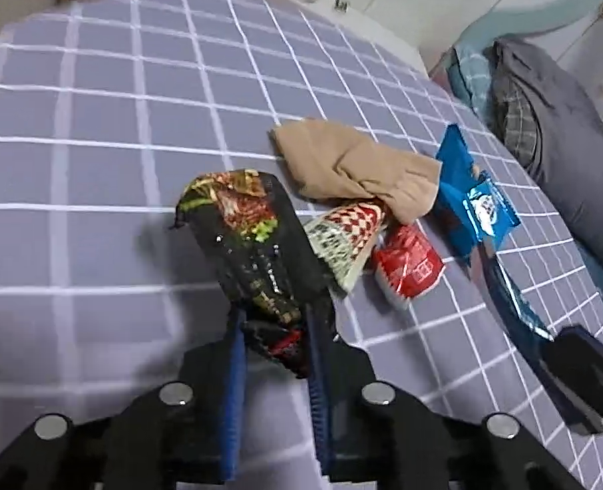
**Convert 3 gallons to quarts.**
Three gallons is 12 quarts.

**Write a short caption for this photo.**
A black gripper closes around a crumpled wrapper, with other litter lying nearby on a checked cloth.

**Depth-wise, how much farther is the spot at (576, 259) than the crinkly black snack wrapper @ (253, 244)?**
24 cm

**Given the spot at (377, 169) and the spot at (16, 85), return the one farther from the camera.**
the spot at (377, 169)

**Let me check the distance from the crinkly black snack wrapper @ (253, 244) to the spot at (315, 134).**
11 cm

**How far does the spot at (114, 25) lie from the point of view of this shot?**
19 cm

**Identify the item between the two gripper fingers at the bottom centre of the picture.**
It's a crumpled, shiny black wrapper with a colourful food picture printed on it.

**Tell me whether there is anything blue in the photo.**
Yes, there is.

